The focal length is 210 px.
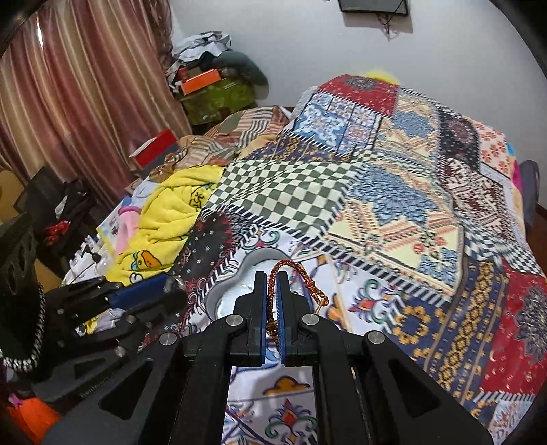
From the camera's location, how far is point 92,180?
1.182 metres

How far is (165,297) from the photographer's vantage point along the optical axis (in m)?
0.132

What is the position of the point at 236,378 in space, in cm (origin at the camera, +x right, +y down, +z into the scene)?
(-2.9, 14.3, 16.0)

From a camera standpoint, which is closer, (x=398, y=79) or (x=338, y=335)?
(x=338, y=335)

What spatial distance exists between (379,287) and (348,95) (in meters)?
0.550

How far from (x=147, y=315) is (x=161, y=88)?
6.072 feet

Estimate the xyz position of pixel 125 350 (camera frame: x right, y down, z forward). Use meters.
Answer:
(-0.081, 0.071, 0.086)

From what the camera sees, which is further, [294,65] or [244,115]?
[294,65]

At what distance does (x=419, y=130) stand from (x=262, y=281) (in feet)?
1.899

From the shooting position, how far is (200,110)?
4.582ft

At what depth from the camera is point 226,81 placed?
49.60 inches

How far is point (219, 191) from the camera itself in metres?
0.384

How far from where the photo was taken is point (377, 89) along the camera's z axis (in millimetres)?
487

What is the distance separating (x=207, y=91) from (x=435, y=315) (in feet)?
5.241

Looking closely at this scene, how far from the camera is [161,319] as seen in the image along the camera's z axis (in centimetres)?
12.4

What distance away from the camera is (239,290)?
20.7 cm

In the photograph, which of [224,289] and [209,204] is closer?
[224,289]

